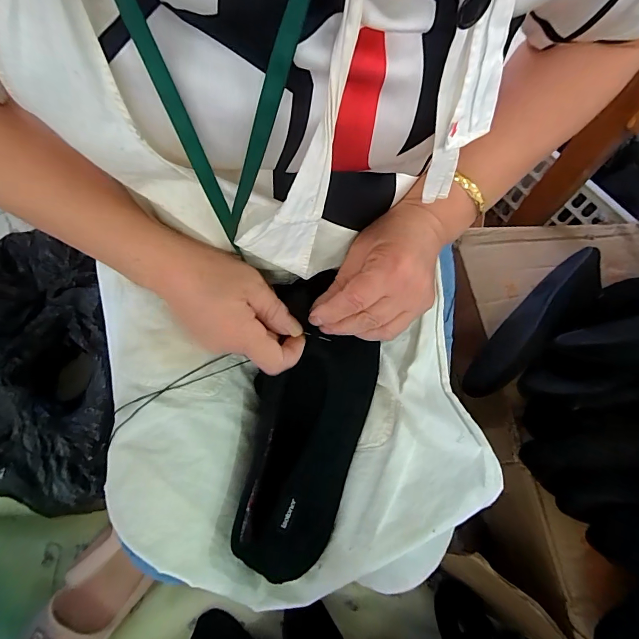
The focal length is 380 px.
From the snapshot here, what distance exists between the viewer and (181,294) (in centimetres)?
28.0

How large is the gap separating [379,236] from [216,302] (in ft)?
0.438

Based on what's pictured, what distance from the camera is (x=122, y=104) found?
17.9cm

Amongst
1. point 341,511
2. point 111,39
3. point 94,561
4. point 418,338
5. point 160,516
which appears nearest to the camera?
point 111,39

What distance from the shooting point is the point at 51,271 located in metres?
0.651

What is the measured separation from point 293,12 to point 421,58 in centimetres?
6.0

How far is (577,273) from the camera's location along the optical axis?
486 mm

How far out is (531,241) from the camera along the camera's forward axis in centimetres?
61.8

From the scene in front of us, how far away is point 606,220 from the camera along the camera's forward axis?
0.696m

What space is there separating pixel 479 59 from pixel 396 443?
25.8 cm

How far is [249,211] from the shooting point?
26.6cm

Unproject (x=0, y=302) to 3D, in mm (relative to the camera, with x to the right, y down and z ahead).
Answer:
(-532, -29, 635)

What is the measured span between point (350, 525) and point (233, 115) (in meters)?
0.300

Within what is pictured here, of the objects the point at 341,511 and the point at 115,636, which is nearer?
the point at 341,511

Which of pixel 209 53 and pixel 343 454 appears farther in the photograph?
pixel 343 454

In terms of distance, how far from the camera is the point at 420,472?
30.7cm

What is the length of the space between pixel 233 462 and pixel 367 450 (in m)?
0.112

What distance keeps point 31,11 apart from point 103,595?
737 mm

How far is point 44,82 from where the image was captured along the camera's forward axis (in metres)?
0.173

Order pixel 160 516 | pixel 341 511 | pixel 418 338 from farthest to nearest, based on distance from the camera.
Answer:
pixel 418 338 → pixel 341 511 → pixel 160 516

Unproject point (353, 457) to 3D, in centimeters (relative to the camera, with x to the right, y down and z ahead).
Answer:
(2.9, 11.7, 32.2)

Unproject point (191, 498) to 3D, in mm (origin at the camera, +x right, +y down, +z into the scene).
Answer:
(-97, 136, 289)

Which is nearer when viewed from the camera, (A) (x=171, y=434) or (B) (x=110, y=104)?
(B) (x=110, y=104)
